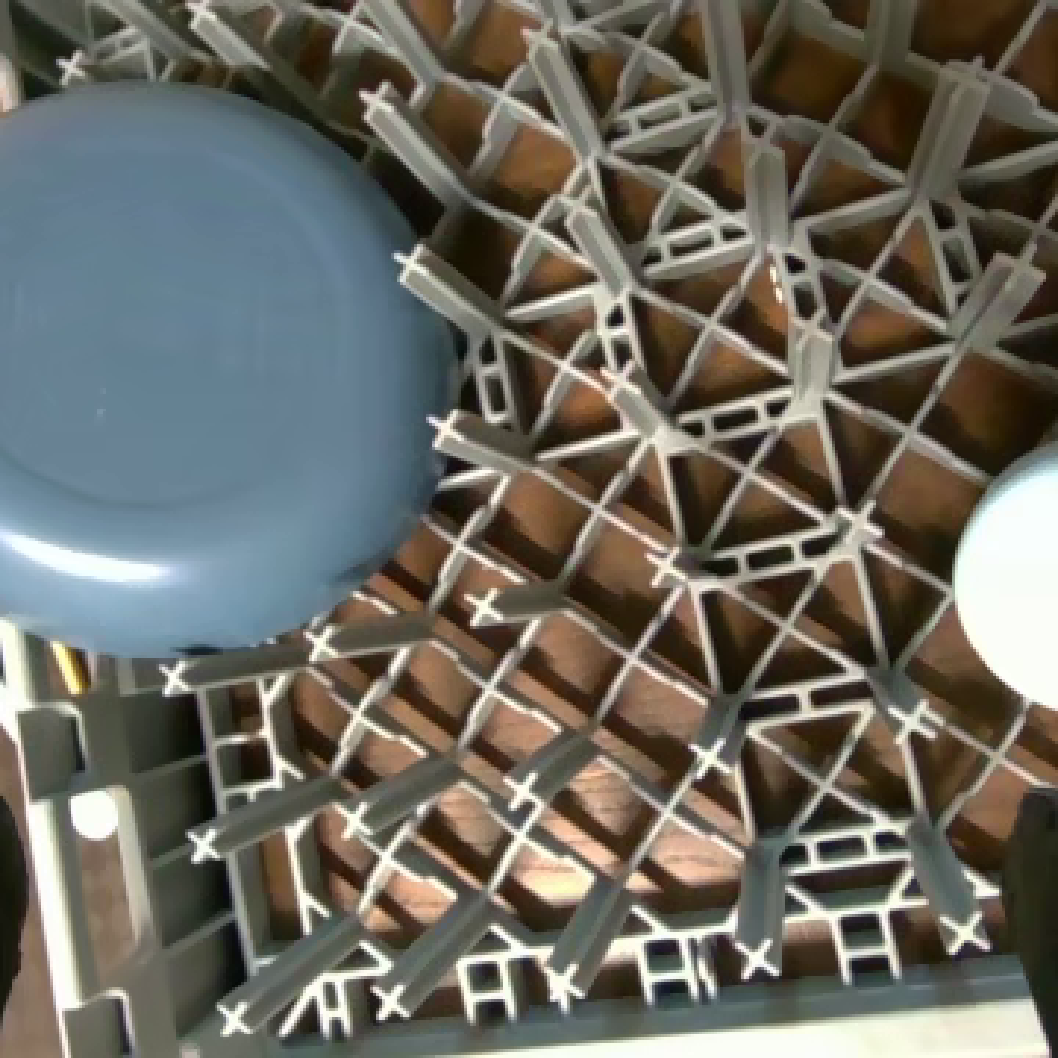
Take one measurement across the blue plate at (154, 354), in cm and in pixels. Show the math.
Real size ≈ 18.3 cm
Edge pixels: (149, 86), (149, 653)
Apparent size = 653 - 86 = 567 px
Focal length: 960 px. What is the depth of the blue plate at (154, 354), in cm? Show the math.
Distance from the camera = focal length × real size / apparent size = 960 × 18.3 / 567 = 31.0 cm
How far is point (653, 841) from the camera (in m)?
0.343
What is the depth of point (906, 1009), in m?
0.299
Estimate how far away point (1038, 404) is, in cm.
31.3
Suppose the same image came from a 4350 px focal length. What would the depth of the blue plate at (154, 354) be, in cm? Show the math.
Distance from the camera = focal length × real size / apparent size = 4350 × 18.3 / 567 = 140.4 cm
